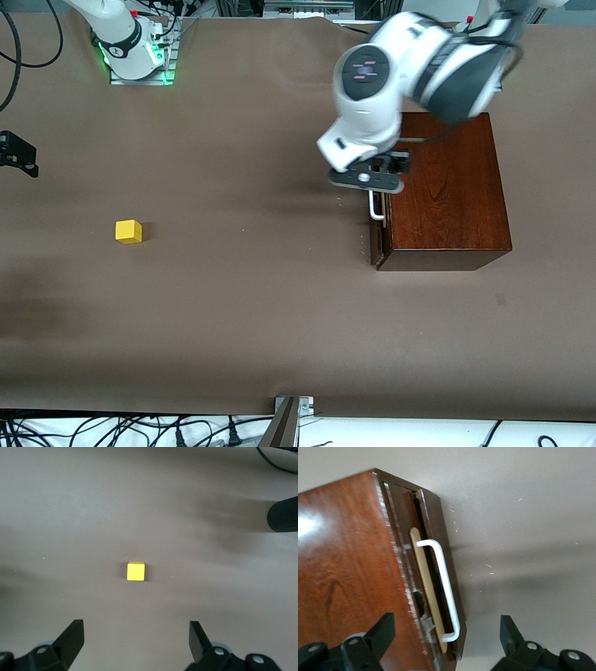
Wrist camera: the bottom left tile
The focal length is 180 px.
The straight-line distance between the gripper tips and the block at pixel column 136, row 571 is 0.36 meters.
